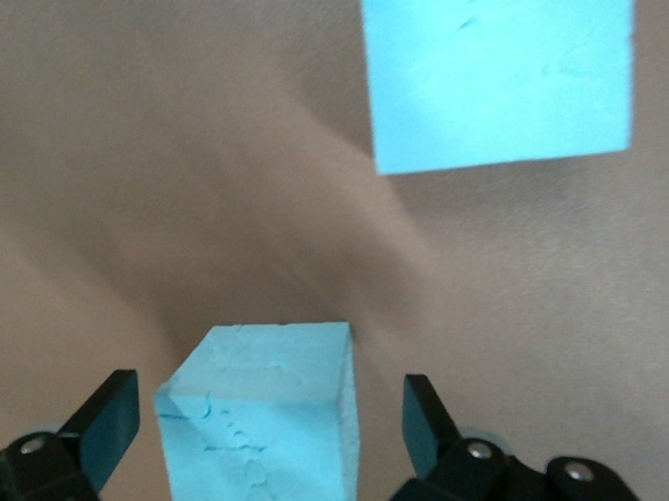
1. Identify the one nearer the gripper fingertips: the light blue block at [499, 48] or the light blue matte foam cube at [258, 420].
the light blue matte foam cube
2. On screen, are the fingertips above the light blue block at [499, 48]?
no
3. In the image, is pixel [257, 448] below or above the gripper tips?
below
